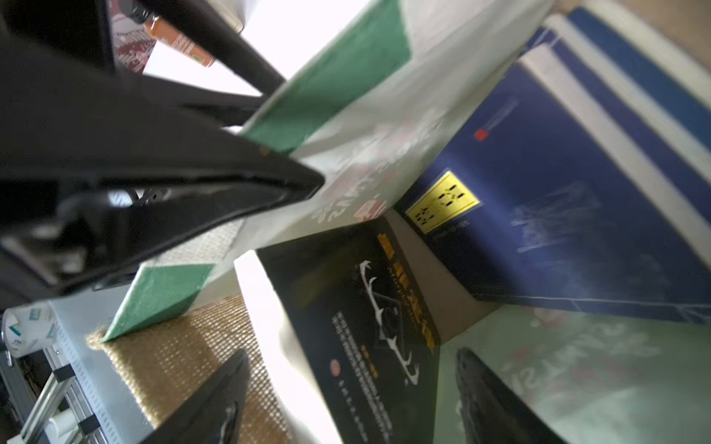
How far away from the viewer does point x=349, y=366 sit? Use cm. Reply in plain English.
The depth of point x=349, y=366 is 12.4 centimeters.
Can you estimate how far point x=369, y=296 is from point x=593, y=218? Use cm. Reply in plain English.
The Euclidean distance from point x=593, y=218 to point x=369, y=296 measures 12.8 centimeters.
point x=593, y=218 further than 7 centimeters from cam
Yes.
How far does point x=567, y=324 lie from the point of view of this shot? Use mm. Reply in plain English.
Point x=567, y=324 is at a depth of 179 millimeters.
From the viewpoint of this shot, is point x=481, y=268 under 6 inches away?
No.
